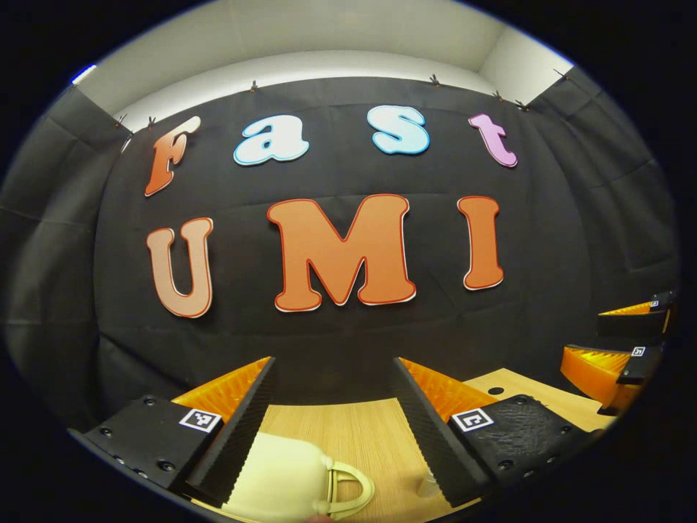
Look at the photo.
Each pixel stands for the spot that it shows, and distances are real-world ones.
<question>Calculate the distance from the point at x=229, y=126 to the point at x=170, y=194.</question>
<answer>about 12.8 in</answer>
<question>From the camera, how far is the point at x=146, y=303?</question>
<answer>about 21.5 in</answer>
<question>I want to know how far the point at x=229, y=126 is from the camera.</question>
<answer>about 22.8 in</answer>
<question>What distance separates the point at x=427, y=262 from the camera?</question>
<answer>about 24.2 in</answer>
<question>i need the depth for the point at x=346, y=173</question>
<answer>about 23.7 in</answer>
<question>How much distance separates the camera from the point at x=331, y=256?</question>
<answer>about 22.9 in</answer>
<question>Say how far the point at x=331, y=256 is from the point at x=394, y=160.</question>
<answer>about 14.5 in</answer>
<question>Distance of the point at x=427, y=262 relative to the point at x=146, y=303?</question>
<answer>about 35.8 in</answer>
